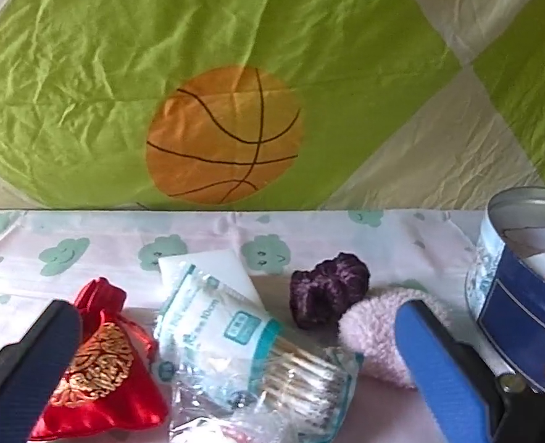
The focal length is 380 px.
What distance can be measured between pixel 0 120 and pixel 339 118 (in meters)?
0.337

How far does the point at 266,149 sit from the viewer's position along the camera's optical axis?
35.5 cm

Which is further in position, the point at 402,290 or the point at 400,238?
the point at 400,238

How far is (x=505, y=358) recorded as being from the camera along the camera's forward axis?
21.3 cm

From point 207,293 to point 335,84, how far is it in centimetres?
22.5

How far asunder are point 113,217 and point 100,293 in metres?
0.166

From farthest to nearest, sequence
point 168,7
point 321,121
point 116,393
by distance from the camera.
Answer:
point 321,121 → point 168,7 → point 116,393

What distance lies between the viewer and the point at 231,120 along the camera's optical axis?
0.327 m

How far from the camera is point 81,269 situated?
294mm

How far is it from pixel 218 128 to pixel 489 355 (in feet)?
0.953

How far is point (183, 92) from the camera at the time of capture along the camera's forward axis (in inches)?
12.13

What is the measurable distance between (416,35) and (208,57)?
0.197 m

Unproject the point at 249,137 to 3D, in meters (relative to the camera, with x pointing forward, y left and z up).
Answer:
(0.343, 0.021, 0.078)

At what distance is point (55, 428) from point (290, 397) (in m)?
0.116

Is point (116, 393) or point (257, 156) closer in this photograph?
point (116, 393)

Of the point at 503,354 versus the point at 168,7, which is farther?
the point at 168,7

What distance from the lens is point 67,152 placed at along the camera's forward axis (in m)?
0.320

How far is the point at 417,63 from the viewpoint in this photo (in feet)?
1.071

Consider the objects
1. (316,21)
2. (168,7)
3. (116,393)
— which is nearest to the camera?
(116,393)

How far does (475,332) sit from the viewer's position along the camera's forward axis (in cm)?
24.6

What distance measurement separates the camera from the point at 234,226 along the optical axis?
381 millimetres

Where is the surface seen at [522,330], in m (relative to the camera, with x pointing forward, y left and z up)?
(0.200, -0.164, -0.073)

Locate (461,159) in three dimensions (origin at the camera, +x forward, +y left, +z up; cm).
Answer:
(40.9, -22.9, 7.0)
